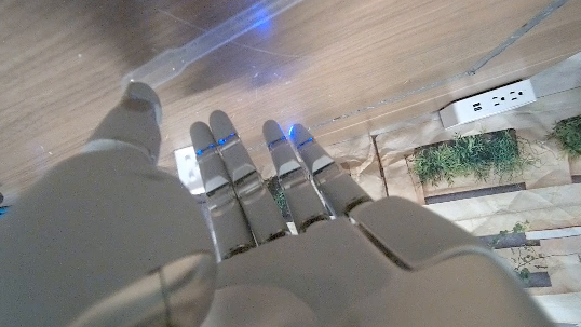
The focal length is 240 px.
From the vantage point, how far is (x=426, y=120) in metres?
0.619

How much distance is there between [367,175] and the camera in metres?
0.620

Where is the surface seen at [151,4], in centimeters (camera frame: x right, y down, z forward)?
(-5.8, -6.1, 9.9)

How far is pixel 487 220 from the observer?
573mm

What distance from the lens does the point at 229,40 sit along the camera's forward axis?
135mm

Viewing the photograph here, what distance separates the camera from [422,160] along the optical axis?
600 millimetres

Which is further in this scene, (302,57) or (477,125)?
(477,125)

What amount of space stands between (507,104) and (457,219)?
238mm

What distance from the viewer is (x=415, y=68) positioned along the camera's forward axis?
273 millimetres

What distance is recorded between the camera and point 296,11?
0.430 ft

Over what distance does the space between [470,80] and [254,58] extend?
39.4 centimetres

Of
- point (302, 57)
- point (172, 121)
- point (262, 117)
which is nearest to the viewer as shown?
point (302, 57)

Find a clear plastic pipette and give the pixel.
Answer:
[225,35]

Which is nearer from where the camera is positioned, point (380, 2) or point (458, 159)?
point (380, 2)

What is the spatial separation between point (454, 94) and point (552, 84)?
26.2 cm

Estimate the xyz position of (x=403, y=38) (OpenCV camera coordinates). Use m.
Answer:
(0.085, -0.088, 0.198)

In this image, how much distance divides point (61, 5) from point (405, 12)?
0.590ft

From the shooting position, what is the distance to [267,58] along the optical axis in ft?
0.543
